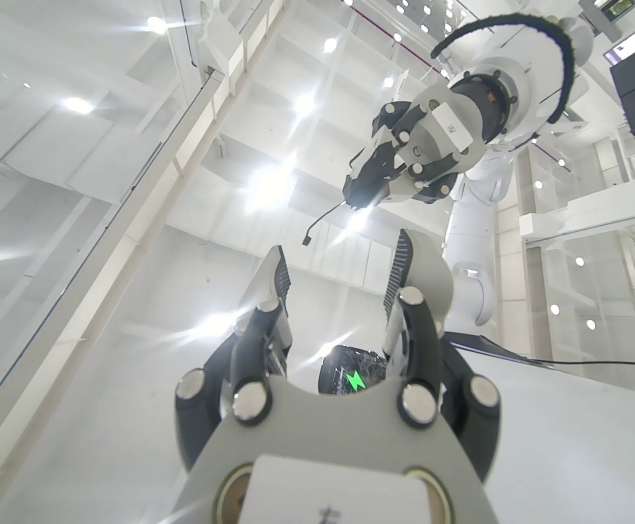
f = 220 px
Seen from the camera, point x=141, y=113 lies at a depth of 3.99 m.
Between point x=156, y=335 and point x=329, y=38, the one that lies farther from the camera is point x=329, y=38.
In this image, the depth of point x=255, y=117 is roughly 5.33 m.
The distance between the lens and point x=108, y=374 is 3.54 m.
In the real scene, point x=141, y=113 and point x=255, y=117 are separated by 2.18 m, point to point.
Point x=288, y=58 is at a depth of 5.61 m.
